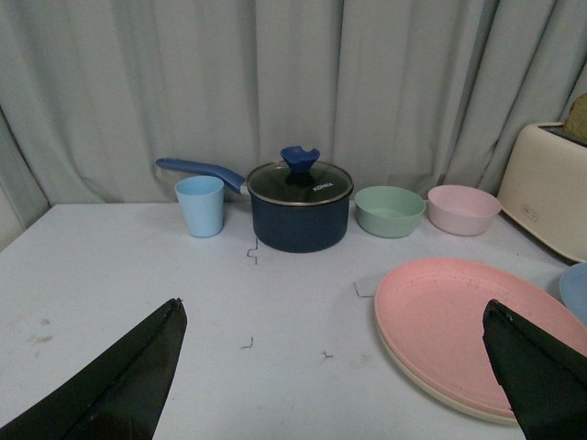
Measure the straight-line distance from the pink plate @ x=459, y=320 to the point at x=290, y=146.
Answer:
approx. 38.3 centimetres
